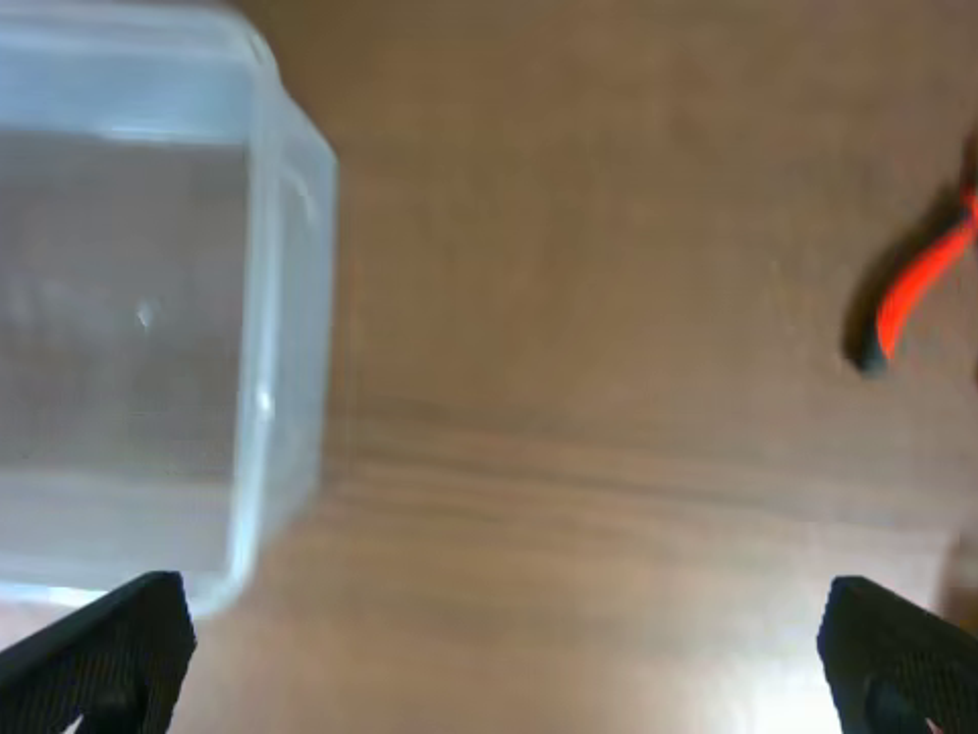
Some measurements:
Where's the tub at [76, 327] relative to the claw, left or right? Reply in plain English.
Left, no doubt.
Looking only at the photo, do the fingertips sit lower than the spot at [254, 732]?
No.
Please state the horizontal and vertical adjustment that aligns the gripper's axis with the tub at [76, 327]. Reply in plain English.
Move 7.8 inches left and 1.6 inches down.
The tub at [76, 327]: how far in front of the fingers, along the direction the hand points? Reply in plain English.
Estimated 8.4 inches.
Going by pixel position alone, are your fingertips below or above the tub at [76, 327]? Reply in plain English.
The fingertips appear below the tub at [76, 327] in the 2D image.
